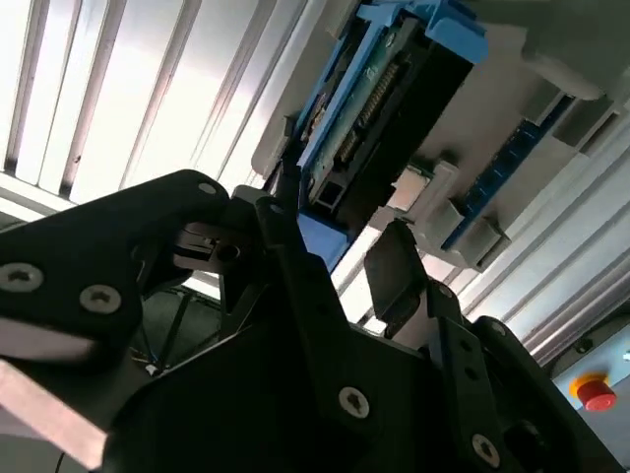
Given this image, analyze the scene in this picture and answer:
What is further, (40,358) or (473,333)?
(473,333)

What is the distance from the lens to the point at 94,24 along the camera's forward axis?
26.8cm

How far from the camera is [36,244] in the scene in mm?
68

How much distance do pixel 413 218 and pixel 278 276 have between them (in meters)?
0.24

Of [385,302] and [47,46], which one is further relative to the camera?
[47,46]

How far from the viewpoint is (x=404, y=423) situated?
0.07 metres

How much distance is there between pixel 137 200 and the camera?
89 mm

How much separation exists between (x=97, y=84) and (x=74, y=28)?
1.49 inches

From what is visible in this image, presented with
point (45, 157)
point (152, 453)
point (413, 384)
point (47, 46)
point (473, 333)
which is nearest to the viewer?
point (152, 453)

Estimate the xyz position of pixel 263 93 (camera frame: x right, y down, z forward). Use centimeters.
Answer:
(-3.7, -10.6, 29.4)

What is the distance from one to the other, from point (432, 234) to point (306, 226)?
0.19 meters

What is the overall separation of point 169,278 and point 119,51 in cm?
25.2

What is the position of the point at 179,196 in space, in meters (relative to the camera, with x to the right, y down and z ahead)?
(-0.033, -0.009, 0.097)

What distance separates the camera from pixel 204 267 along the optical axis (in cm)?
10.8

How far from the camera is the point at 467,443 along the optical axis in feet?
0.22

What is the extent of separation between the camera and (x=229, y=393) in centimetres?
6.4

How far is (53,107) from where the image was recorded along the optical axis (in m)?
0.30

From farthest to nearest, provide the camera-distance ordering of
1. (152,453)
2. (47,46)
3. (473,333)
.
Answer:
(47,46) → (473,333) → (152,453)

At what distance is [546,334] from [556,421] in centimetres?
38.6

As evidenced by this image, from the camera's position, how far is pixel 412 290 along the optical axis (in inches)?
4.72

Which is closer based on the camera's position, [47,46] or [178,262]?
[178,262]

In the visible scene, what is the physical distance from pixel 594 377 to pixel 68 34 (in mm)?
555

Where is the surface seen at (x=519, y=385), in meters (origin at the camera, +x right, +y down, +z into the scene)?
(0.054, 0.039, 0.101)
